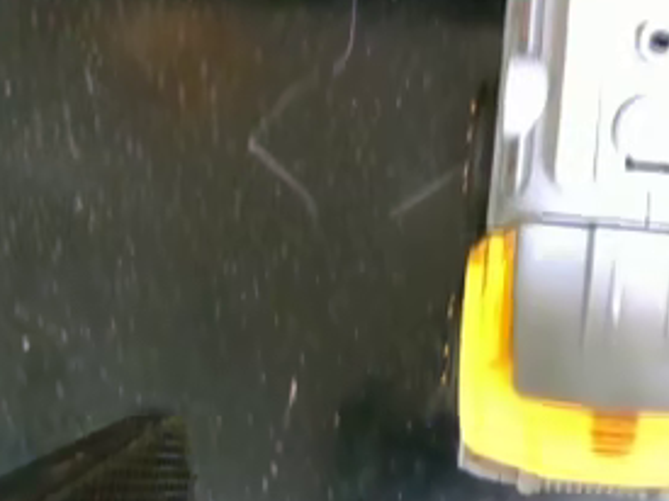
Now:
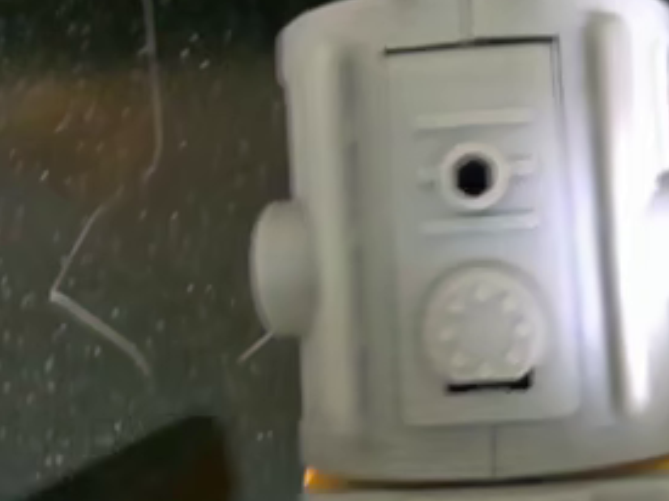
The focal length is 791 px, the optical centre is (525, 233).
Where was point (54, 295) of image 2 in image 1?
[251, 143]
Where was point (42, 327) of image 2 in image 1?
[242, 166]
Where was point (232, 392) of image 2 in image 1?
[381, 237]
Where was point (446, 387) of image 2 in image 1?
[626, 164]
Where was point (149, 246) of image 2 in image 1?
[333, 120]
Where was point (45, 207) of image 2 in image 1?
[257, 79]
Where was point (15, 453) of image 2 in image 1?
[206, 258]
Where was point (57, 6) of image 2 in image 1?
out of view
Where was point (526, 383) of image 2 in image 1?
out of view
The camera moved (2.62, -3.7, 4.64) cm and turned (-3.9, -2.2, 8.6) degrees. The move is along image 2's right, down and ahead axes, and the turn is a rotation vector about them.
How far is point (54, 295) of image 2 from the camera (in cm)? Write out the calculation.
Match in image 1: (251, 143)
Lens distortion: small
Corrected for the turn = (251, 143) rotated by (3.9, 2.2, -8.6) degrees = (268, 129)
Parallax in x = 268 - 54 = 214 px
Pixels from centre = 268 - 525 = -257 px
Depth = (focal length × move right - pixels from centre × move ahead) / parallax = (791 × 2.62 - (-257) × 4.64) / 214 = (2072.42 - (-1192.48)) / 214 = 3264.9 / 214 = 15.3 cm
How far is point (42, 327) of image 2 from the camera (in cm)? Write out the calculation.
Match in image 1: (242, 166)
Lens distortion: small
Corrected for the turn = (242, 166) rotated by (3.9, 2.2, -8.6) degrees = (263, 154)
Parallax in x = 263 - 42 = 221 px
Pixels from centre = 263 - 525 = -262 px
Depth = (focal length × move right - pixels from centre × move ahead) / parallax = (791 × 2.62 - (-262) × 4.64) / 221 = (2072.42 - (-1215.68)) / 221 = 3288.1 / 221 = 14.9 cm
